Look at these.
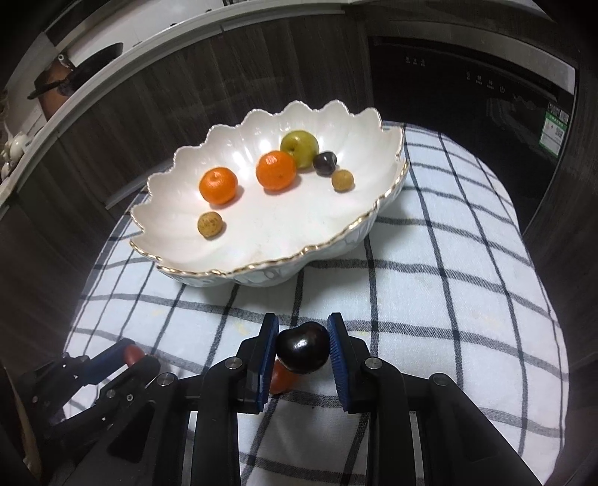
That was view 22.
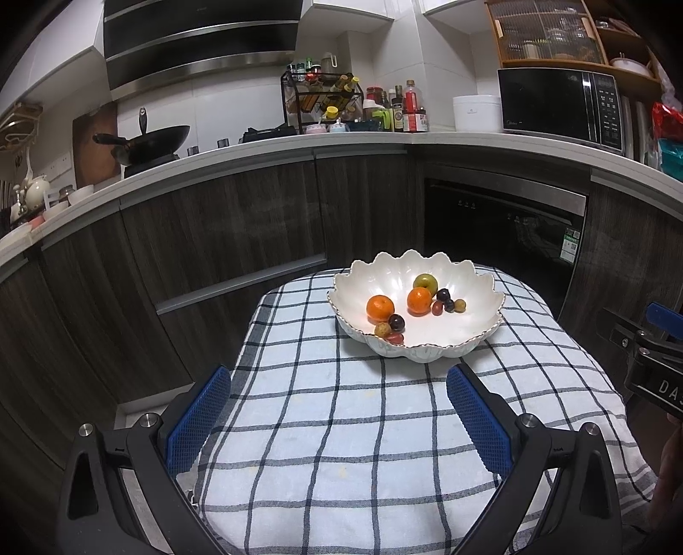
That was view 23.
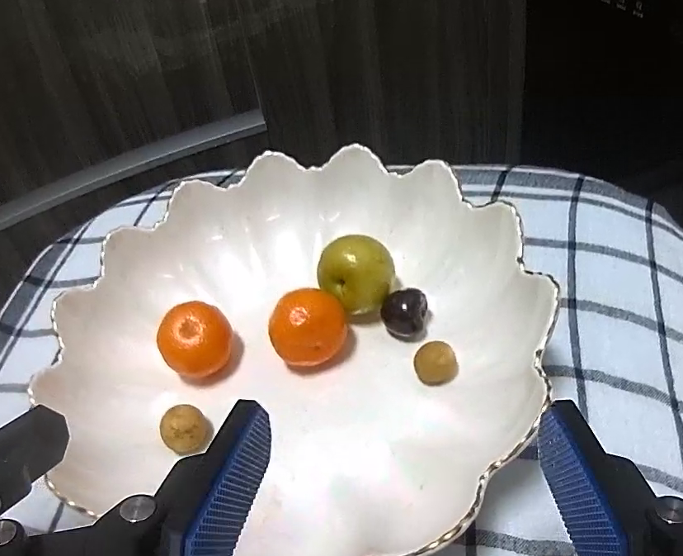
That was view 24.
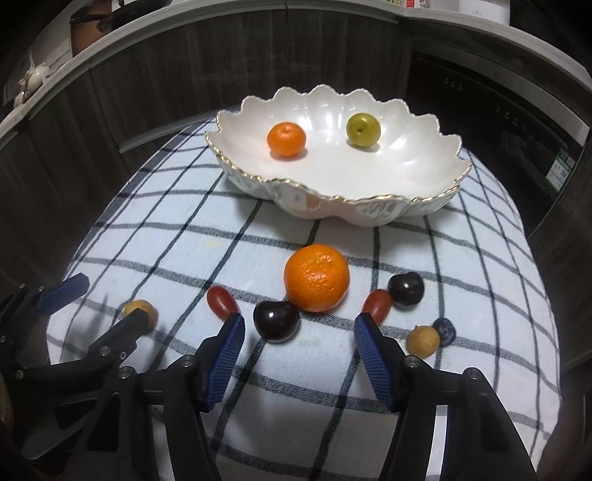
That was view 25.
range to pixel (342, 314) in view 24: 28 cm.
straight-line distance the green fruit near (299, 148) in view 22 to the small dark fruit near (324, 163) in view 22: 3 cm.
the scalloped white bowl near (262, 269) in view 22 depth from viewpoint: 12 cm.
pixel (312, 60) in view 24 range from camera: 65 cm.
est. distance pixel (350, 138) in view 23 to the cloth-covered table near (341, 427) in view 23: 75 cm.
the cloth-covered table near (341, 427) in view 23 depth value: 27 cm.
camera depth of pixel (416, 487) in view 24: 23 cm.
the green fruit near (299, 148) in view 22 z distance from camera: 24 cm.
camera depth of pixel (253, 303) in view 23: 82 cm.
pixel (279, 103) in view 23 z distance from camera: 102 cm.
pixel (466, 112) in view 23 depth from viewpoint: 77 cm.
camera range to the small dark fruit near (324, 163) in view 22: 24 cm.
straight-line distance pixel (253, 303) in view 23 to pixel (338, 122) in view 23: 81 cm.
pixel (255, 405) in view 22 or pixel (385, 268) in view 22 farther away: Pixel (385, 268) in view 22.
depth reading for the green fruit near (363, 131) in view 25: 25 cm.
